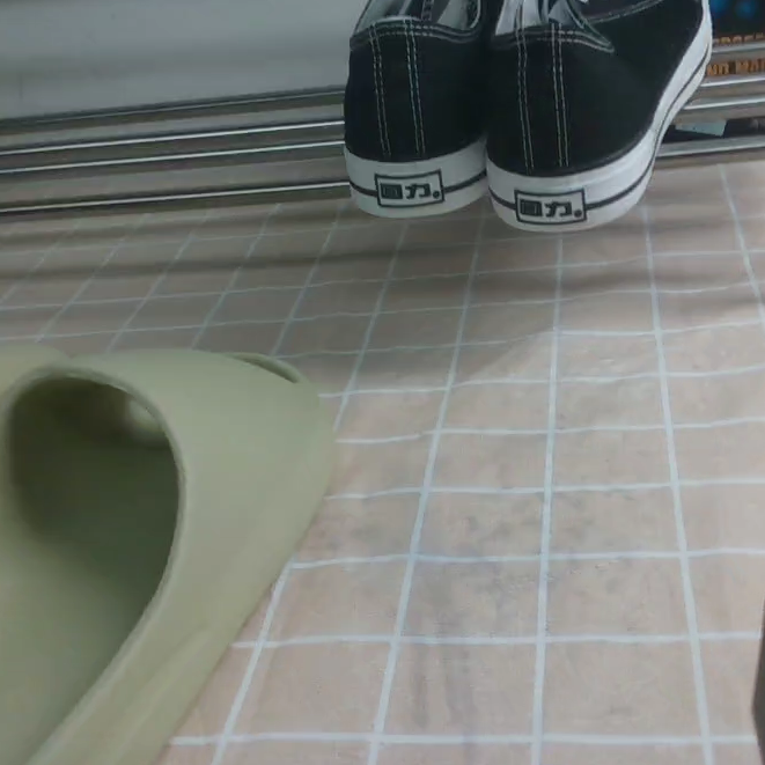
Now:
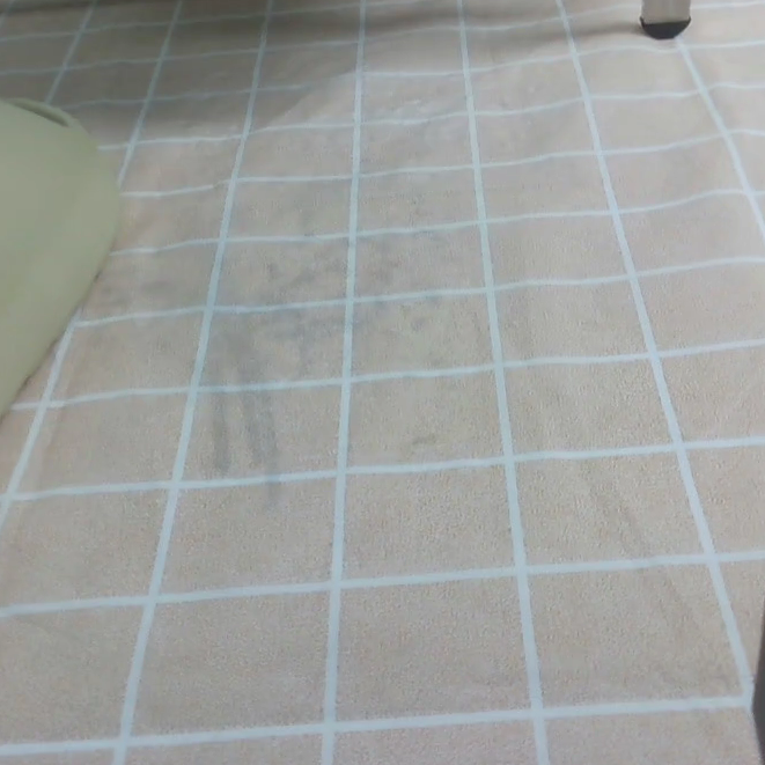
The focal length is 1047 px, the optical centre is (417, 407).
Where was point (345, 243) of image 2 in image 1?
[540, 498]
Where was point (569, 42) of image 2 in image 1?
[760, 307]
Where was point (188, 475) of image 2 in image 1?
[388, 728]
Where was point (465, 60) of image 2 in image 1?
[657, 322]
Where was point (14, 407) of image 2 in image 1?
[234, 646]
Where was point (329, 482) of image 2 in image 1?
[524, 747]
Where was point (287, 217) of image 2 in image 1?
[486, 470]
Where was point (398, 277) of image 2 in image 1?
[592, 536]
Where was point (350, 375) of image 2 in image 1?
[544, 635]
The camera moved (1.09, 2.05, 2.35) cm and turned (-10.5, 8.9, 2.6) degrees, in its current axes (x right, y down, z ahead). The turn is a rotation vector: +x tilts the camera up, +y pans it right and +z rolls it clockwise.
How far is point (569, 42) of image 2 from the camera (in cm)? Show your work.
Same point in image 1: (760, 307)
Lens distortion: small
Corrected for the turn = (760, 307) rotated by (10.5, -8.9, -2.6) degrees = (587, 103)
Disparity in y = 103 - 42 = 61 px
Pixels from centre = 103 - 407 = -304 px
Depth = (focal length * move down - pixels from centre * move ahead) / disparity = (1047 * 2.05 - (-304) * 2.35) / 61 = (2146.35 - (-714.4)) / 61 = 2860.75 / 61 = 46.9 cm
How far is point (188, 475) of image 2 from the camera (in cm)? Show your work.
Same point in image 1: (388, 728)
Lens distortion: small
Corrected for the turn = (388, 728) rotated by (10.5, -8.9, -2.6) degrees = (237, 535)
Disparity in y = 535 - 475 = 60 px
Pixels from centre = 535 - 407 = 128 px
Depth = (focal length * move down - pixels from centre * move ahead) / disparity = (1047 * 2.05 - 128 * 2.35) / 60 = (2146.35 - 300.8) / 60 = 1845.55 / 60 = 30.8 cm
